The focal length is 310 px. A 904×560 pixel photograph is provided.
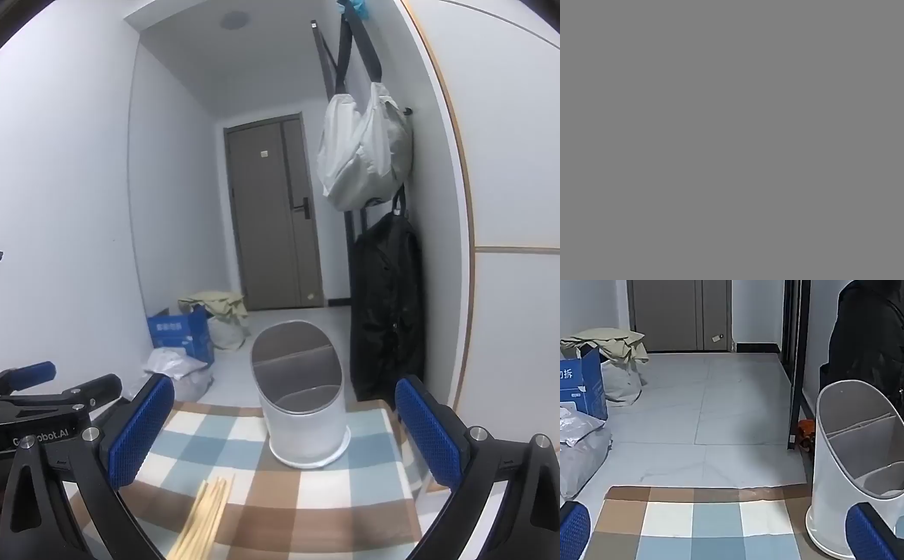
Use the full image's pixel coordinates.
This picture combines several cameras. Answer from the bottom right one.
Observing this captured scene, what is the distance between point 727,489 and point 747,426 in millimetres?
1034

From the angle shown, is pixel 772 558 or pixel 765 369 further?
pixel 765 369

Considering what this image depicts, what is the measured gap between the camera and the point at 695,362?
2.322m

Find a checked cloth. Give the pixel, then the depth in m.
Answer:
(697, 546), 0.343 m

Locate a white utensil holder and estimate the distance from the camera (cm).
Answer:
(862, 464), 31.8 cm

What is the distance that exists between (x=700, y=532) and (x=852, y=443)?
0.677 feet

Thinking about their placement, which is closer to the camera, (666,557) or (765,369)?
(666,557)

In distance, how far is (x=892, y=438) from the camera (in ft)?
1.052

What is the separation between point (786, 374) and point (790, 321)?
0.392m

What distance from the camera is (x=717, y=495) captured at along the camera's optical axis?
427mm

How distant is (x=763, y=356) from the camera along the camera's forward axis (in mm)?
2483

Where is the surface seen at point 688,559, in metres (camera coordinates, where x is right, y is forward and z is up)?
(-0.047, 0.326, -0.156)

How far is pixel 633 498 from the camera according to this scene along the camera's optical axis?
0.413m

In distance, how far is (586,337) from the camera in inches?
58.44

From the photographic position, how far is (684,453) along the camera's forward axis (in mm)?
1258

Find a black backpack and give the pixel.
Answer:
[875, 342]

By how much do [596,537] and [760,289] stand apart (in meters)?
2.376

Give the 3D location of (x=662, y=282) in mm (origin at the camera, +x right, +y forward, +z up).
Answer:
(-552, 2330, 1116)

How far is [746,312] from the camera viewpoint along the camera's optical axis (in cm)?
245.8

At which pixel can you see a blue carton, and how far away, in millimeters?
(566, 382), 1185 millimeters

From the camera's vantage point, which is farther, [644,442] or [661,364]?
[661,364]
